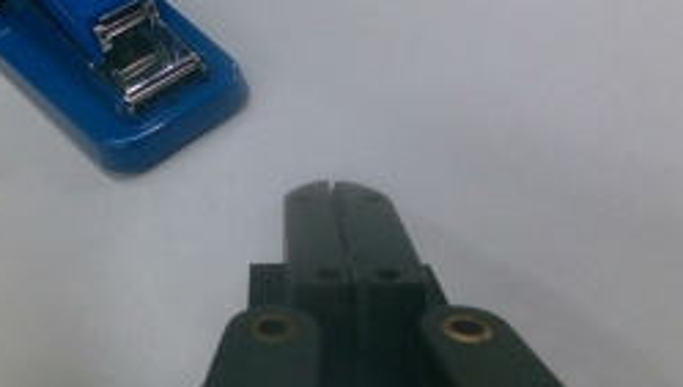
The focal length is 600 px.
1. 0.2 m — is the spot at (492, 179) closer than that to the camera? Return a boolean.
true
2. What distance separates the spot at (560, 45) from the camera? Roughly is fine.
~19 cm
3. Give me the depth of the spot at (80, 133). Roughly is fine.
~16 cm
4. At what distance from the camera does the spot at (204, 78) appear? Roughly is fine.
~17 cm
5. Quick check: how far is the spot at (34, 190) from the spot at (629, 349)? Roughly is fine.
~15 cm
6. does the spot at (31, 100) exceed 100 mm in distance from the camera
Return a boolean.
true
